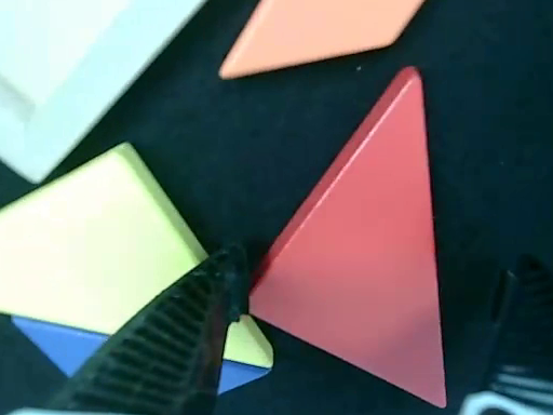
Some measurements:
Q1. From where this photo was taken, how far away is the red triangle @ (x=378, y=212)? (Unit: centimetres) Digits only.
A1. 11.8

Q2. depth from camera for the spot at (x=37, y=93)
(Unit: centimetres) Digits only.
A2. 10.3

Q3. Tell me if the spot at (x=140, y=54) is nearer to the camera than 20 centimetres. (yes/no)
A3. yes

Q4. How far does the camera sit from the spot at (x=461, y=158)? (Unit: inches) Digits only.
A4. 4.6

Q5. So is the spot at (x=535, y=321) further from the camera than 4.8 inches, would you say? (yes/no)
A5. no

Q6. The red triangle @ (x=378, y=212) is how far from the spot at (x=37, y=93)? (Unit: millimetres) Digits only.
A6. 80

